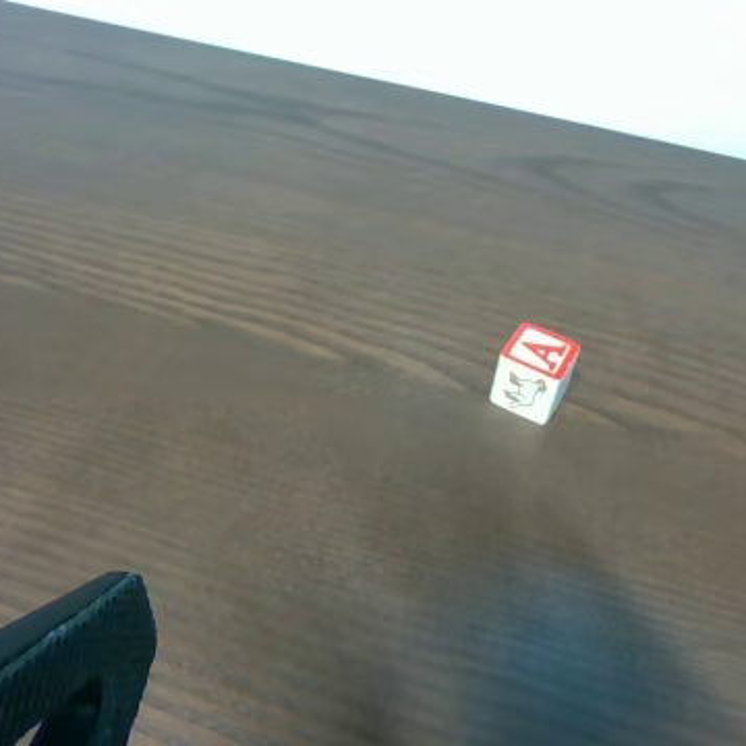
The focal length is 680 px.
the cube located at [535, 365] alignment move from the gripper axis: Right 3.7 centimeters and down 5.8 centimeters.
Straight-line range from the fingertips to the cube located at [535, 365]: 21.7 centimeters.
